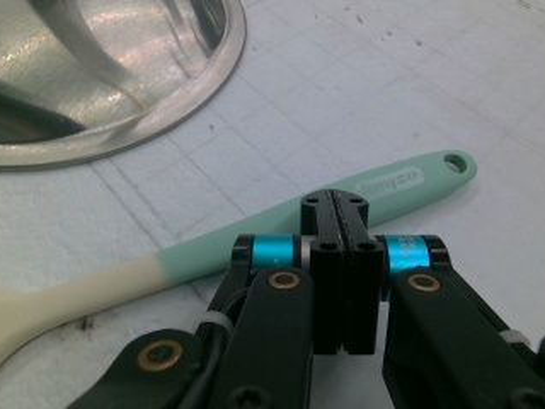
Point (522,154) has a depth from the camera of 13.3 cm.
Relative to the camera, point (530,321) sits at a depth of 10.0 cm.
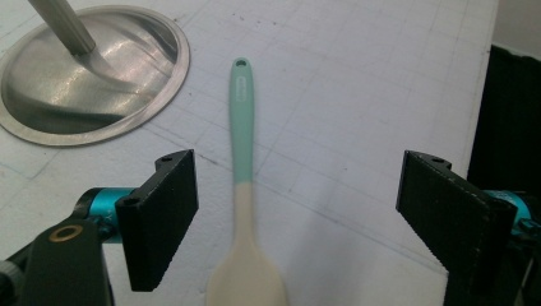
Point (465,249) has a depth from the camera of 6.9 cm.
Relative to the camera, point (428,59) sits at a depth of 23.1 cm.
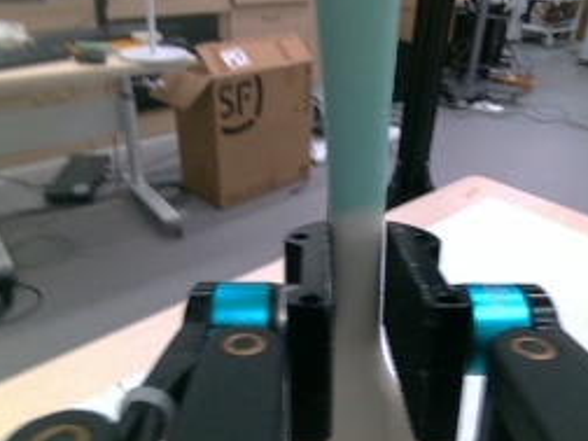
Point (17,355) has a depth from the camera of 137.2 cm.
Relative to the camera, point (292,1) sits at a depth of 307.1 cm.
